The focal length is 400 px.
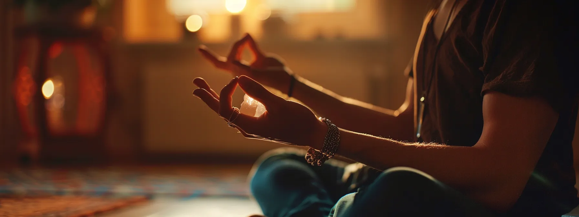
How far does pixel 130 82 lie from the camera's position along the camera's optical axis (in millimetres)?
2717

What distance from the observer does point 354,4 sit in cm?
270

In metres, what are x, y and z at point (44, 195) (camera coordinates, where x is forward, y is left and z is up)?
(1.33, 0.82, -0.29)

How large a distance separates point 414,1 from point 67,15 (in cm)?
209

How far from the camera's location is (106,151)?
241 centimetres

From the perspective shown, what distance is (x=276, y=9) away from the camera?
8.92 feet

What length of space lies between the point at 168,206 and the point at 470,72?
3.16 feet

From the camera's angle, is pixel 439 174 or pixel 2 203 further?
pixel 2 203

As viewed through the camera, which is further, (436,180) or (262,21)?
(262,21)

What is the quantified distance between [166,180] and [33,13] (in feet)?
4.62

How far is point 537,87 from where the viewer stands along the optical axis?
45 cm

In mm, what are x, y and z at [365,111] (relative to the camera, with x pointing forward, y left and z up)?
(837, -160, -7)

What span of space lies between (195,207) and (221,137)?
133 centimetres

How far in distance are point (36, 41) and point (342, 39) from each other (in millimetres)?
1806

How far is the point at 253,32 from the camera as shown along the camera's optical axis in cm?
270

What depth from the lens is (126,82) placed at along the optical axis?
8.91ft

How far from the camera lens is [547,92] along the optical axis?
45 centimetres

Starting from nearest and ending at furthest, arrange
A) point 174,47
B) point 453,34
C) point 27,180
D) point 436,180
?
1. point 436,180
2. point 453,34
3. point 27,180
4. point 174,47

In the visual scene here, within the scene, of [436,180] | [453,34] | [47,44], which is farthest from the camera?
[47,44]

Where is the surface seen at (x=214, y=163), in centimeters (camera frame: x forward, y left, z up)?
(247, 47, -34)

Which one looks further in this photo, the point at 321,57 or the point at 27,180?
the point at 321,57

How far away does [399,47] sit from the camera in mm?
2502

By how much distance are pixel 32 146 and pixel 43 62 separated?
610mm
